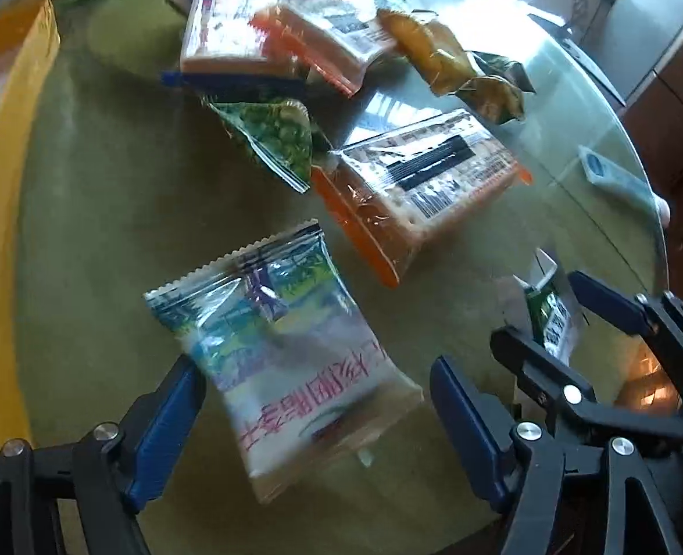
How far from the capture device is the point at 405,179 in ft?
0.453

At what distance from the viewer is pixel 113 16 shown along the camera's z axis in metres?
0.198

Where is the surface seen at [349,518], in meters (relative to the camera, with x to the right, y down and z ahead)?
(0.005, 0.098, 0.122)

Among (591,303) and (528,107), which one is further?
(528,107)

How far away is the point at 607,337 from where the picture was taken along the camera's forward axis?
18.7cm

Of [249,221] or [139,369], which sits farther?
[249,221]

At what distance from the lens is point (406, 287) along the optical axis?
169mm

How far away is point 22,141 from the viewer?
114 millimetres

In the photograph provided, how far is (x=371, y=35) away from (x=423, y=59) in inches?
1.78

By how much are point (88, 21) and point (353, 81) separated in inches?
10.43

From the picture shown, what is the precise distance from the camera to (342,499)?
12.5 centimetres

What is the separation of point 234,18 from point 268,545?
243 mm

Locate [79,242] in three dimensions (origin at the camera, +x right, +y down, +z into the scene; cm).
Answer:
(-12.2, -1.5, 13.4)

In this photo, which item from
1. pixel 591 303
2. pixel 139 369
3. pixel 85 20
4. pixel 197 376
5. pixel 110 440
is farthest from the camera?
pixel 85 20

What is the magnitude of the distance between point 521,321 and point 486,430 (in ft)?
0.211

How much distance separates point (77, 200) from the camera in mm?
141

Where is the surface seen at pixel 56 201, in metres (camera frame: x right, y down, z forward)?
(-0.145, -0.038, 0.137)

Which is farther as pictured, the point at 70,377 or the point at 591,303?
the point at 591,303

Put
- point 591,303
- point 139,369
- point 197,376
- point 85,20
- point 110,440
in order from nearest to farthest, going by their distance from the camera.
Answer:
1. point 110,440
2. point 197,376
3. point 139,369
4. point 591,303
5. point 85,20

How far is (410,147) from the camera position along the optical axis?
14.8cm

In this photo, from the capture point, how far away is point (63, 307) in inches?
4.80

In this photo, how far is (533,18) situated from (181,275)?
677 mm

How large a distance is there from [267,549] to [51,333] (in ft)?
0.416
